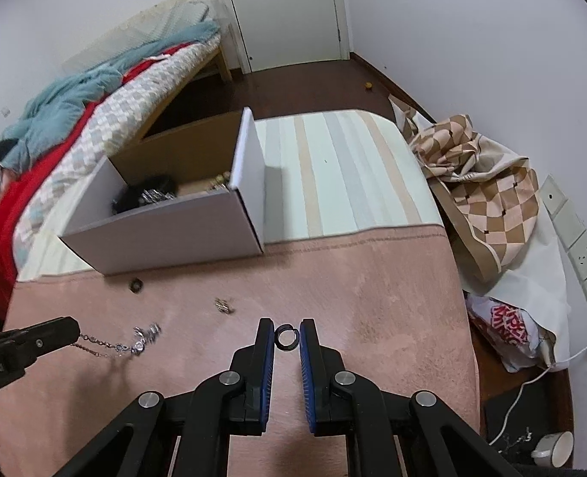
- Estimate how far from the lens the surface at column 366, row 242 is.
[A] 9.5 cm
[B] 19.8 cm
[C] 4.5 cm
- [B] 19.8 cm
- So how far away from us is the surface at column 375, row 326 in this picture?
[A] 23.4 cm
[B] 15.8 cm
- [B] 15.8 cm
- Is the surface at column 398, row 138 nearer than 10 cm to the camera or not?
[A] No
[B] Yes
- [A] No
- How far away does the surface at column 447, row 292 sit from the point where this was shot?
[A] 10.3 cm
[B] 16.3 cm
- [B] 16.3 cm
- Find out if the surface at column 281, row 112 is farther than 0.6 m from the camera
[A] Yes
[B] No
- [A] Yes
